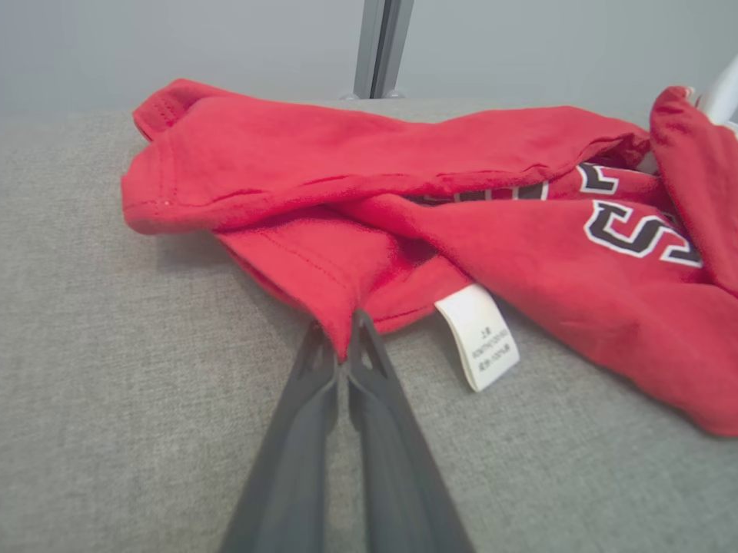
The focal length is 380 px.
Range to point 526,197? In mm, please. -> In camera coordinates, point 526,197 has a depth of 176 mm.
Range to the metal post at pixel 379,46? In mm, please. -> In camera coordinates, the metal post at pixel 379,46 has a depth of 549 mm.
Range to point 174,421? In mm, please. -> In camera coordinates, point 174,421 has a depth of 100 mm.
